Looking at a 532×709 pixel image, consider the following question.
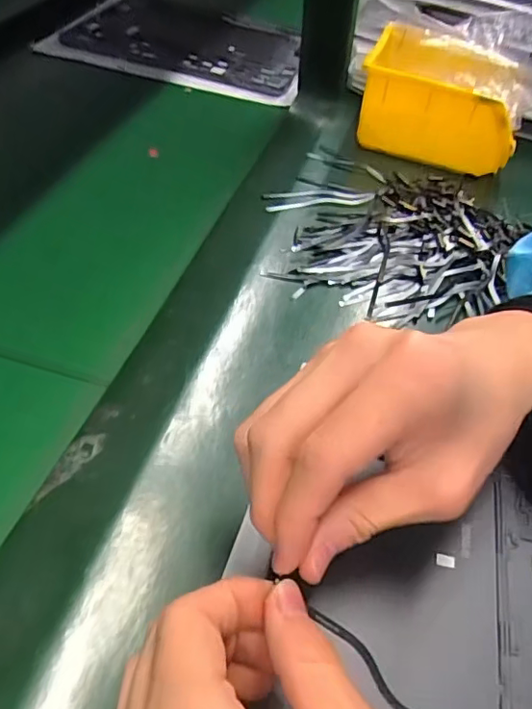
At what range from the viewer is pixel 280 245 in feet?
1.311

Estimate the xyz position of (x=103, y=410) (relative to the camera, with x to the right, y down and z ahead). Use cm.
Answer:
(-8.4, 2.9, 29.7)

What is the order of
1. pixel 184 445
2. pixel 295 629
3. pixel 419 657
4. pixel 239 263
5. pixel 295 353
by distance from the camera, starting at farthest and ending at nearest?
pixel 239 263 → pixel 295 353 → pixel 184 445 → pixel 419 657 → pixel 295 629

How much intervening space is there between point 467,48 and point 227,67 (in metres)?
0.247

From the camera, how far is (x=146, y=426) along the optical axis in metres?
0.291

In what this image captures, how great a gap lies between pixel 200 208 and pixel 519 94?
11.81 inches

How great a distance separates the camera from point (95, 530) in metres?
0.253

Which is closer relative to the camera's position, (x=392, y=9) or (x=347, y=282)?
(x=347, y=282)

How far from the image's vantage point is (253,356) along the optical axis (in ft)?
1.095

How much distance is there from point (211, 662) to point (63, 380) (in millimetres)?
205

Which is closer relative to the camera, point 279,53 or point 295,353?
point 295,353

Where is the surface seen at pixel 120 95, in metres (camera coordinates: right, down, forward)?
(-0.154, -0.276, 0.614)

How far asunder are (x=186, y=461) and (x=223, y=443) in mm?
22

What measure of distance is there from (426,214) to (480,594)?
10.70 inches

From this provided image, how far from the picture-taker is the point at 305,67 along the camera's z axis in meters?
0.619

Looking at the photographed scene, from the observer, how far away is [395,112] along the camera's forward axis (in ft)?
1.529

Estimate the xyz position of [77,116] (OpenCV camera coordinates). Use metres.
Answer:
(-0.211, -0.267, 0.650)

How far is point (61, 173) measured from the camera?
709mm

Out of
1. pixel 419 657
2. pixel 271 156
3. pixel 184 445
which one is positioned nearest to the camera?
pixel 419 657

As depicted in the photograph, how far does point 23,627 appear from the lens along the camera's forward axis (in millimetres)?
225

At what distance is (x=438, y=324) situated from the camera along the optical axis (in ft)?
1.214

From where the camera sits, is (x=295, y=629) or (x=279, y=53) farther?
(x=279, y=53)

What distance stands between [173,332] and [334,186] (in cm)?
20.7
